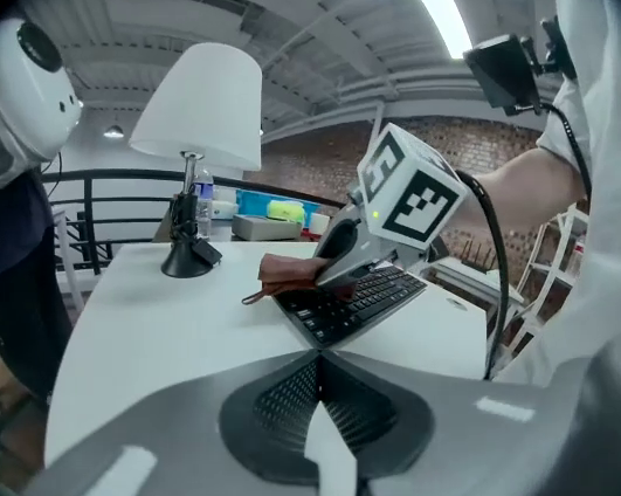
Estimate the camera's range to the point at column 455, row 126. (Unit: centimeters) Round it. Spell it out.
One hundred forty-eight centimetres.

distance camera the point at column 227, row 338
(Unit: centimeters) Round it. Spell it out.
Seventeen centimetres.

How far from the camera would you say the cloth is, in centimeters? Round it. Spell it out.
Twenty-one centimetres.

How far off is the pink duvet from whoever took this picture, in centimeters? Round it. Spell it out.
Not in the image.

